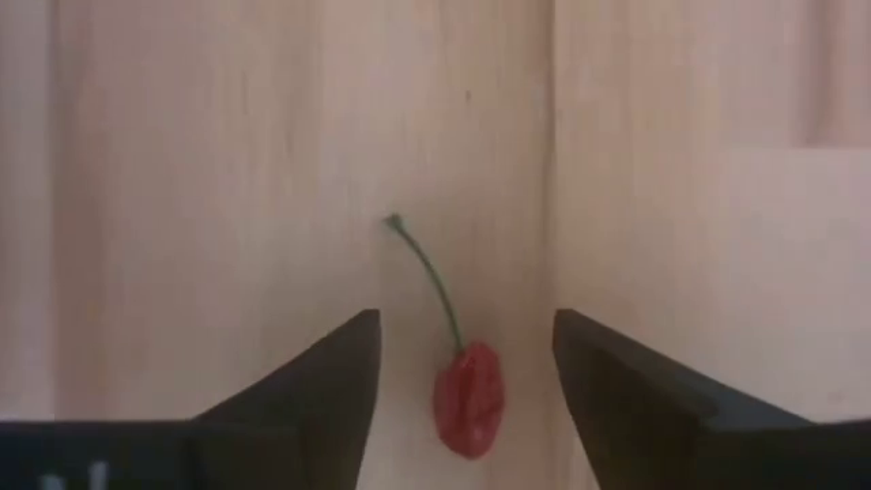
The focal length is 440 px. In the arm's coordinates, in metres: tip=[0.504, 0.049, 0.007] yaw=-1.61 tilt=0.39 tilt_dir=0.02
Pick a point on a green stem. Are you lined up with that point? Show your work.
Green stem: at (438, 285)
Where the gripper would land: (470, 316)
Error right in the image ≈ -0.009 m
Error up in the image ≈ 0.009 m
Image right, in the arm's axes = (cos(yaw), sin(yaw)) = (cos(-1.61), sin(-1.61)) = (-0.039, -0.999)
Image up, in the arm's axes = (-sin(yaw), cos(yaw)) = (0.999, -0.039)
Move = error right · image right + error up · image up = -0.009 · (-0.039, -0.999) + 0.009 · (0.999, -0.039) = (0.009, 0.009) m
Target = tip + move = (0.504, 0.049) + (0.009, 0.009) = (0.513, 0.058) m
Distance to move = √(0.009² + 0.009²) = 0.013 m
Lined up (within 0.02 m)? 0.013 < 0.02, so yes
